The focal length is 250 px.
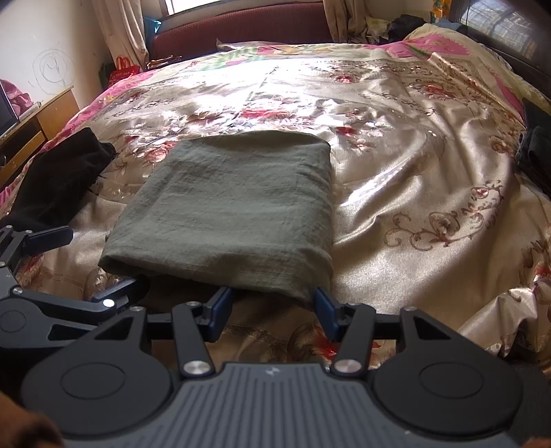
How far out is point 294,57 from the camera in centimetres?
77.6

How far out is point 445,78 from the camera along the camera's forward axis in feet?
1.782

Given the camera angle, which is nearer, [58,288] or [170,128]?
[58,288]

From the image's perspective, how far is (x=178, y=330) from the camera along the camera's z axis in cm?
7.2

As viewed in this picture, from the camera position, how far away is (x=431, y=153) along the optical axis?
294 mm

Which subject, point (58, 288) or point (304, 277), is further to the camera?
point (58, 288)

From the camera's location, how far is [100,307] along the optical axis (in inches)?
4.68

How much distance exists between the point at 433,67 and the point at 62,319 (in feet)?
3.221

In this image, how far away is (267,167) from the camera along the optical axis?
10.33 inches

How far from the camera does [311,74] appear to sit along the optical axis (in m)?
0.611

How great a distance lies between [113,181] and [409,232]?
410mm

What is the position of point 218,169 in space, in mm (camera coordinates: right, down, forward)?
(-55, -65, 260)

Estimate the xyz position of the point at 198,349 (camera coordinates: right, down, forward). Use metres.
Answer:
(-0.020, 0.032, 0.063)

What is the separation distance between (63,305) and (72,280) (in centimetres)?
14.1

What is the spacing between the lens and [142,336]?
67 millimetres

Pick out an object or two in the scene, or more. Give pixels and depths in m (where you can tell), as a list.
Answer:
- wooden desk (34, 127)
- flowered satin bedspread (430, 172): 0.274 m
- black garment (58, 175): 0.317 m
- grey-green pants (234, 206): 0.219 m

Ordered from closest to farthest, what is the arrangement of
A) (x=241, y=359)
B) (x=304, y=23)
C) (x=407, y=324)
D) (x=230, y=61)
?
(x=407, y=324) → (x=241, y=359) → (x=230, y=61) → (x=304, y=23)

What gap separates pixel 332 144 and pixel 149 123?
408mm
